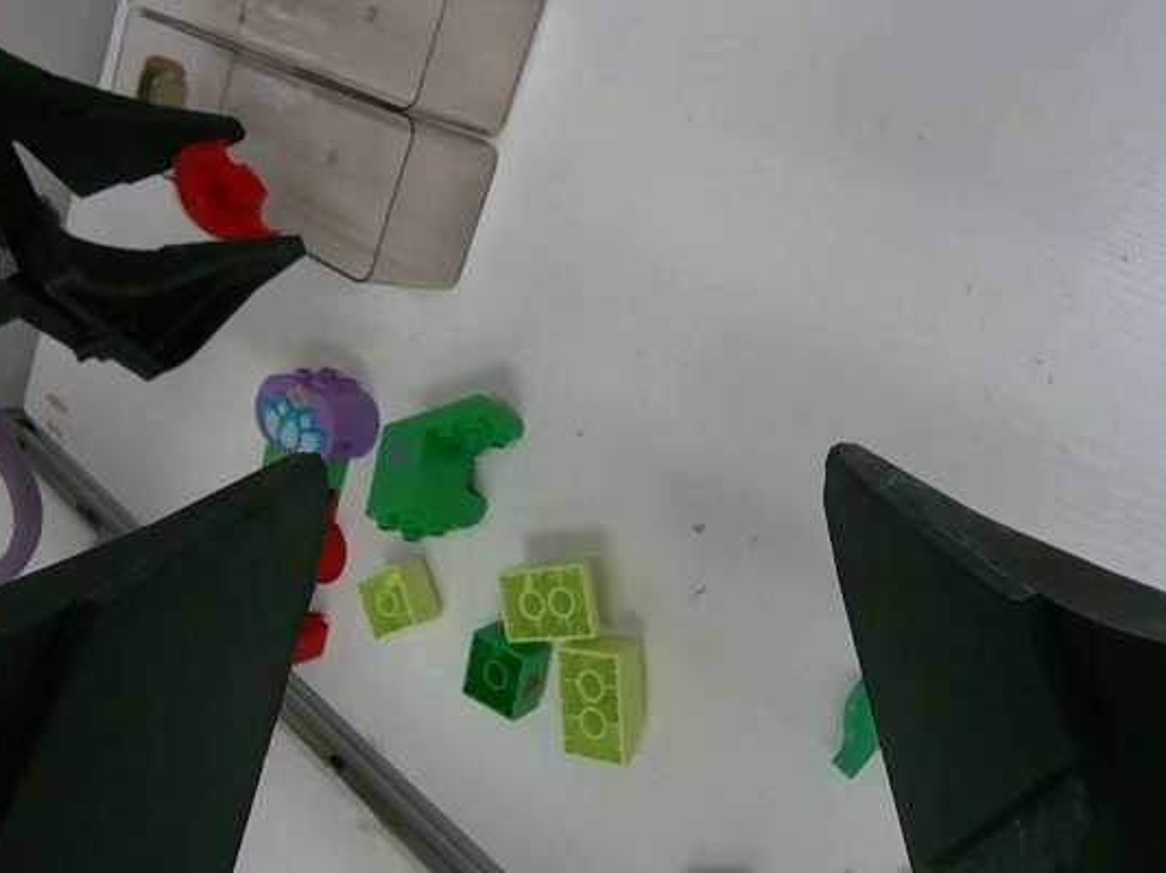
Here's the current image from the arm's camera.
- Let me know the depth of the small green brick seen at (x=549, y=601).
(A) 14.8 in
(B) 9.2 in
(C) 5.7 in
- (A)
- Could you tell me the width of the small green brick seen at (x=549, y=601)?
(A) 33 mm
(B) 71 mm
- (A)
